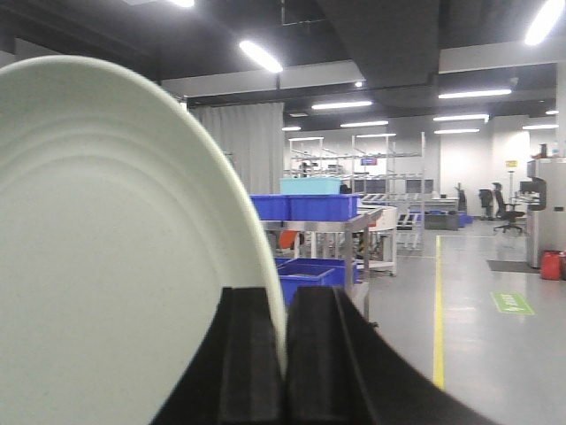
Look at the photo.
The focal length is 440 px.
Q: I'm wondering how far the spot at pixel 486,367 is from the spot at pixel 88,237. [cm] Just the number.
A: 240.1
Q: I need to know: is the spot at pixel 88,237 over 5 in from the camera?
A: Yes
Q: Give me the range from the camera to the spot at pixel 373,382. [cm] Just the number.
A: 7.8
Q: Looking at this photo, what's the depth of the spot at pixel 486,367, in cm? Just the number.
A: 216.0
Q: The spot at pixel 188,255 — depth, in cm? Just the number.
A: 16.0
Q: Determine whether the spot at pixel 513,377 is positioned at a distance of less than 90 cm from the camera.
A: No
